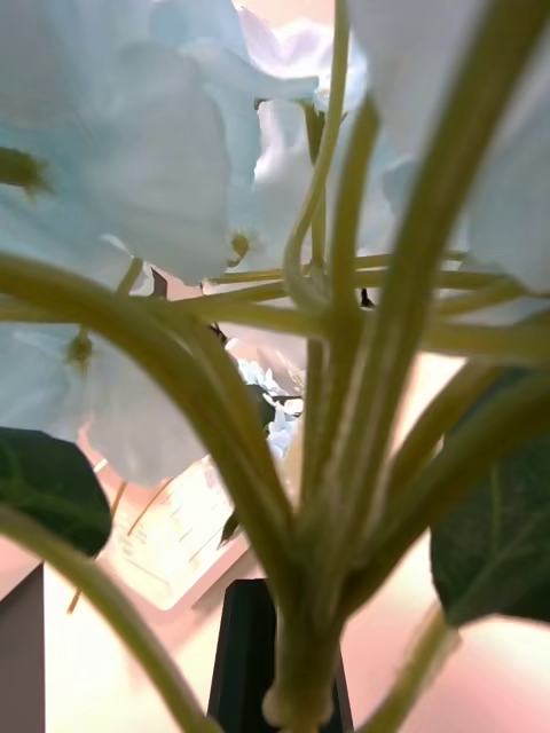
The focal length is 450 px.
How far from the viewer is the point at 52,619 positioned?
68.1 cm

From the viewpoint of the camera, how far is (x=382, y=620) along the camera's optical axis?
39.4 cm

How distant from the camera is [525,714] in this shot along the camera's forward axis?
297 millimetres

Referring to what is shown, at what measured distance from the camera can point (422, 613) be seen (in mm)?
378

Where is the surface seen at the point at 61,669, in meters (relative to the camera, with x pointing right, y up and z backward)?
(-0.276, -0.400, -0.591)

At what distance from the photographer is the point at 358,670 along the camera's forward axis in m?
0.38

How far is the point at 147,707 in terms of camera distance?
47.1 centimetres

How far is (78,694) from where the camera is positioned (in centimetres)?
54.0

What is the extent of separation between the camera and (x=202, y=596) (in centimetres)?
53.9

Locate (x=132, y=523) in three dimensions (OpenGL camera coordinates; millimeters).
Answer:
(-205, -235, -674)

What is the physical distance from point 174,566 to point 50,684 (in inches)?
8.69

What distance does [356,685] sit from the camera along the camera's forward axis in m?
0.37

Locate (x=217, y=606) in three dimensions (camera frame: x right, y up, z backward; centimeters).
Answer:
(-6.0, -27.4, -51.5)

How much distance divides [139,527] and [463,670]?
0.49 meters

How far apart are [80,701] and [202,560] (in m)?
0.21

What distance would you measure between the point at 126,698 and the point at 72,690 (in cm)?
10.6
